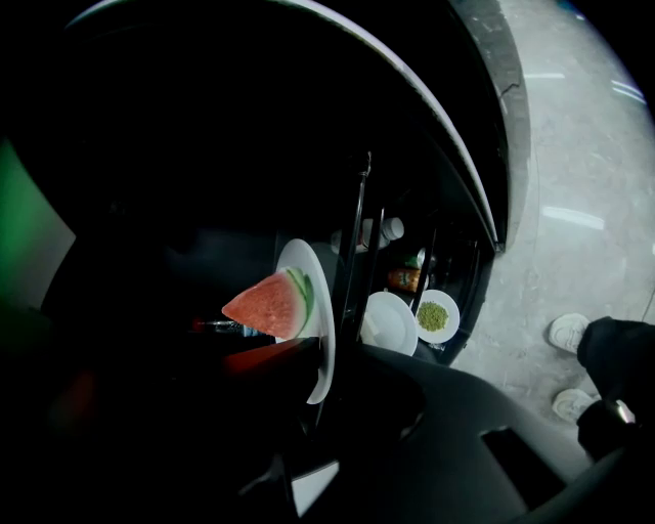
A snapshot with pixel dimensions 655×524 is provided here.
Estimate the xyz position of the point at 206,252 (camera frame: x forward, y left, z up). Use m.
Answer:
(0.262, 0.244, 0.022)

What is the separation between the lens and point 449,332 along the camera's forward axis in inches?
12.73

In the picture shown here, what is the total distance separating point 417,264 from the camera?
380mm

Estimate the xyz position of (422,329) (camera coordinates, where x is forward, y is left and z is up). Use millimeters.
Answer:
(390, -273, -192)

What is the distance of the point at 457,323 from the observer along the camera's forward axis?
31.0 cm

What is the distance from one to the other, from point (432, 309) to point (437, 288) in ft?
0.446

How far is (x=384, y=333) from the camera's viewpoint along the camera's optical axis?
28.9cm

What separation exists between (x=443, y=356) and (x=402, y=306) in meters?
0.263

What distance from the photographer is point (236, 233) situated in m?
0.285

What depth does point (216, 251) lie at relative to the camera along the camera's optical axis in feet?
0.891

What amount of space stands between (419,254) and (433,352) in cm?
27.7

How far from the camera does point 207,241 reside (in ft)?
0.853

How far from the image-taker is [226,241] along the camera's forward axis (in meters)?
0.278

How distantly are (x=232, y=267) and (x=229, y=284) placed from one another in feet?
0.118

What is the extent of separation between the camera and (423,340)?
38.6cm

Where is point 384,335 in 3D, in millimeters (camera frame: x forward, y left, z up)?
(289, -114, -147)
